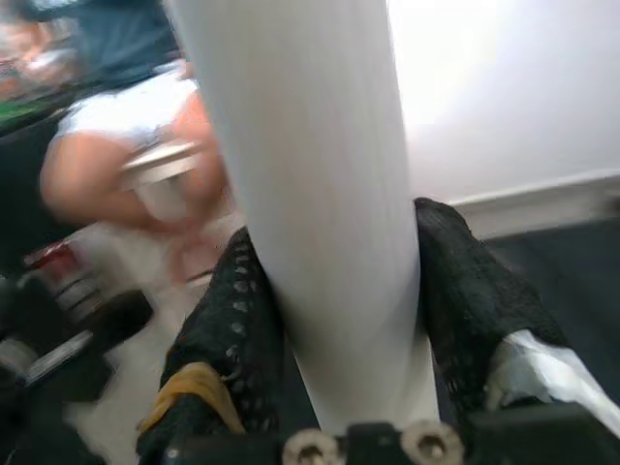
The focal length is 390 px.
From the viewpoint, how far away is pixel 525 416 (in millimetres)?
62

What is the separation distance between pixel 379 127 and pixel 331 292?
0.028 metres

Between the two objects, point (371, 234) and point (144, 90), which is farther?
point (144, 90)

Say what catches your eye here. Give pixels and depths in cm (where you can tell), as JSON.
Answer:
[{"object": "blurred person", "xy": [127, 135]}, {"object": "leg", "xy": [310, 193], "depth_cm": 5.8}]

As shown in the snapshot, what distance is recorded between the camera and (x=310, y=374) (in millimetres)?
85

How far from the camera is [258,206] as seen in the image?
0.062 metres

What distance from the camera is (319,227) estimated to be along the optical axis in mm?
60

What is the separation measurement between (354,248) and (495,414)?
0.116 feet

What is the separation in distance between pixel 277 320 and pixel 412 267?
2.7 centimetres

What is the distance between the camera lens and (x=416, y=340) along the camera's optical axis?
0.078 m

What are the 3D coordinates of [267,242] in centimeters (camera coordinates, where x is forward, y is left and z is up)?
(6.5, 0.7, -0.3)

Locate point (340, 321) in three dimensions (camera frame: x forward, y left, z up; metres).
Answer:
(0.070, -0.005, -0.017)

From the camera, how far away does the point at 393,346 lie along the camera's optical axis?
0.075 meters

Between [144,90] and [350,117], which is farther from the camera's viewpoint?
[144,90]

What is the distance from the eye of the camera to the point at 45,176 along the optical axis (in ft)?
2.840

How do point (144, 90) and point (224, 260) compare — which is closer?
point (224, 260)

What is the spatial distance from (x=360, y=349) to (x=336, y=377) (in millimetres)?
11

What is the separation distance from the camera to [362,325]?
70 mm
